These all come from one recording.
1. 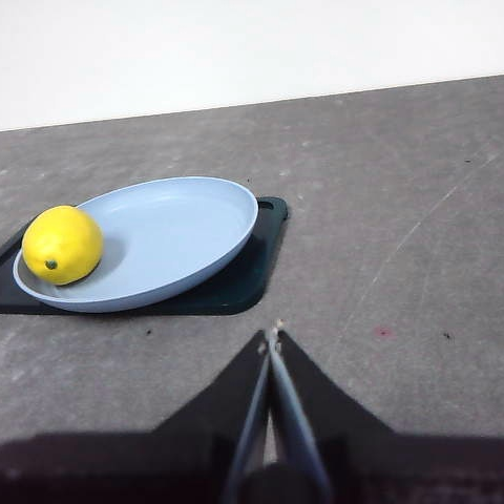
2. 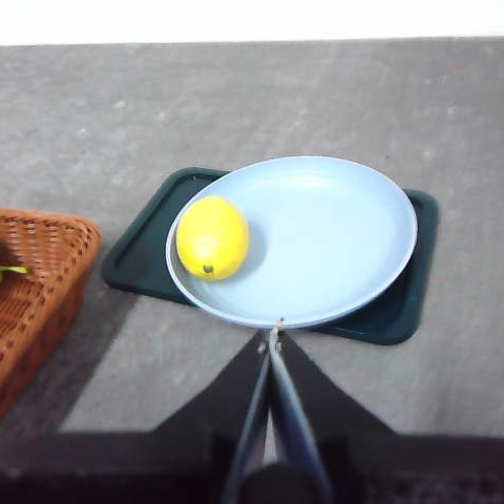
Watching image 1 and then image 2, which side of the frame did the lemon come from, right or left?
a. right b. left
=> b
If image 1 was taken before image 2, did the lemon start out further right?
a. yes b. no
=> b
